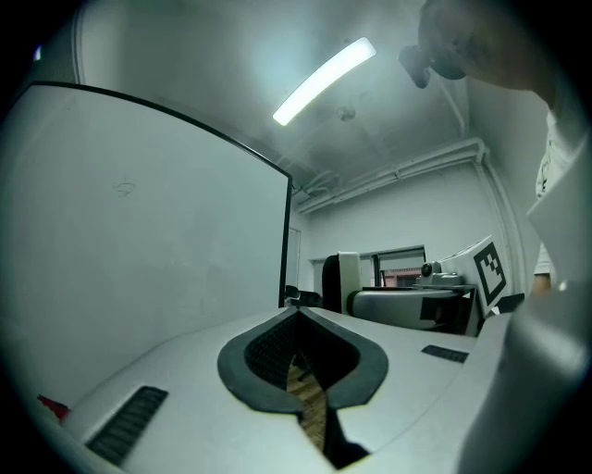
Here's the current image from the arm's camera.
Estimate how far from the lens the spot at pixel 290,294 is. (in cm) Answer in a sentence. Looking through the camera, the spot at pixel 290,294 is about 214.3 cm away.
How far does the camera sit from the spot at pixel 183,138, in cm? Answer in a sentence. Relative to the camera, the spot at pixel 183,138 sits at a depth of 26.4 cm.
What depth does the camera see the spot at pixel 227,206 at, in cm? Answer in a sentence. The spot at pixel 227,206 has a depth from the camera of 34.0 cm.
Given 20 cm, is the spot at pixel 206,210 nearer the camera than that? nope
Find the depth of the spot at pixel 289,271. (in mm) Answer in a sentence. The spot at pixel 289,271 appears at a camera distance of 2763 mm.
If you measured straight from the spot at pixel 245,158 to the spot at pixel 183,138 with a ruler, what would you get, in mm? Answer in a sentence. The estimated distance from the spot at pixel 183,138 to the spot at pixel 245,158 is 193 mm.
